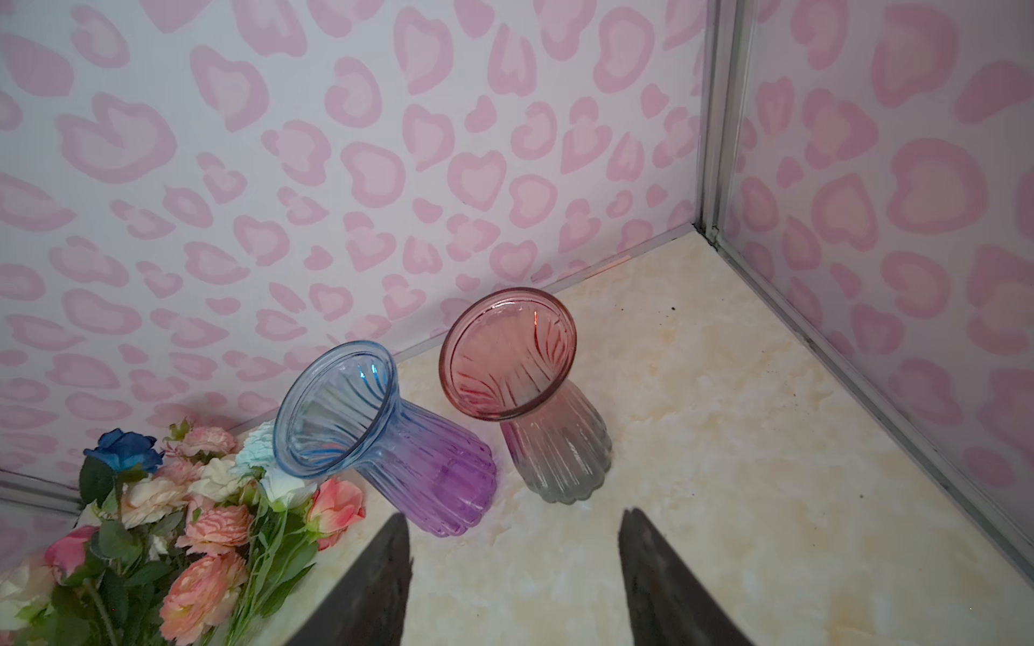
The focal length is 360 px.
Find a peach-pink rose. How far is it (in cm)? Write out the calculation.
Pixel: (199, 602)
Edges: (180, 575), (225, 619)
Span in the image = √((225 - 180)² + (619 - 575)²) = 63 px
Real span ≈ 6.8 cm
Distance = focal length · real span / span in the image = 360 · 6.8 / 63 = 38.9 cm
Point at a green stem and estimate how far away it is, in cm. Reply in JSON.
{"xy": [88, 584], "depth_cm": 41.4}
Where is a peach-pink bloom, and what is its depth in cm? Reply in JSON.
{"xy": [217, 532], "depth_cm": 41.7}
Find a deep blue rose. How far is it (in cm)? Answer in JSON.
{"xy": [124, 449], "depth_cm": 45.1}
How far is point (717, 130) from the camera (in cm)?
44.4
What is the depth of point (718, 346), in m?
0.422
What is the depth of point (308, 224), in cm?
43.8
